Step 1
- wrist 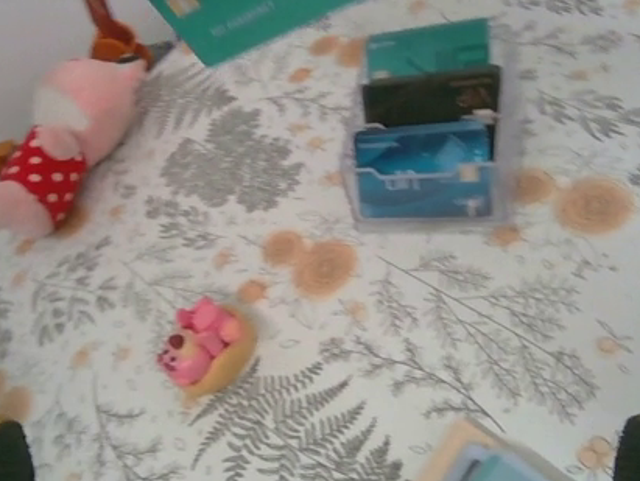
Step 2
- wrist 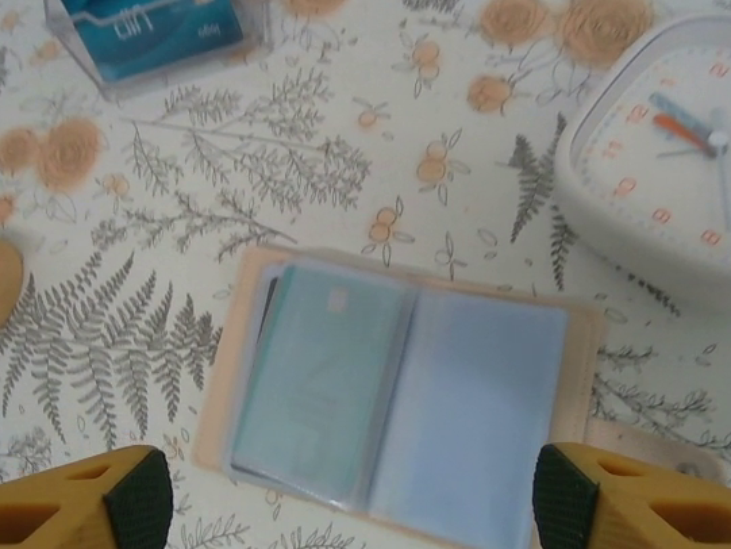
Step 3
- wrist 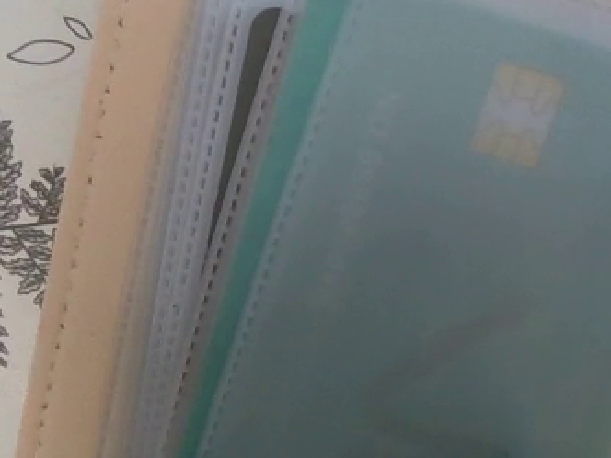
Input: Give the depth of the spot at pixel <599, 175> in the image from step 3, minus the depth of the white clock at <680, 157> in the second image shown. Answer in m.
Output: -0.102 m
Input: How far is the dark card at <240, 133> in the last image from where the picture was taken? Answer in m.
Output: roughly 0.096 m
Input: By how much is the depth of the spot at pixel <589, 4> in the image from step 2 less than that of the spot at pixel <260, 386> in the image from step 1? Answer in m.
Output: 0.144 m
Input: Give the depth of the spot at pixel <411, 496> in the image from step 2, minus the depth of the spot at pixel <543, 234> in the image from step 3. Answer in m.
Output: 0.124 m
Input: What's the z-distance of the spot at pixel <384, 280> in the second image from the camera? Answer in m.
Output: roughly 0.228 m
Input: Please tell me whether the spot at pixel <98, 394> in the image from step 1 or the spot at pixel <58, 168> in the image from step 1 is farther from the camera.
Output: the spot at pixel <58, 168> in the image from step 1
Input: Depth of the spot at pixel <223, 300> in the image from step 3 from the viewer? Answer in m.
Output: roughly 0.096 m
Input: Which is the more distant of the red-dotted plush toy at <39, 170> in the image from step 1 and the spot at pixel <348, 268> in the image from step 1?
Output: the red-dotted plush toy at <39, 170> in the image from step 1
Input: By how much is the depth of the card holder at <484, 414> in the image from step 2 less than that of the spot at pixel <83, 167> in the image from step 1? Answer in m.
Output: 0.363 m
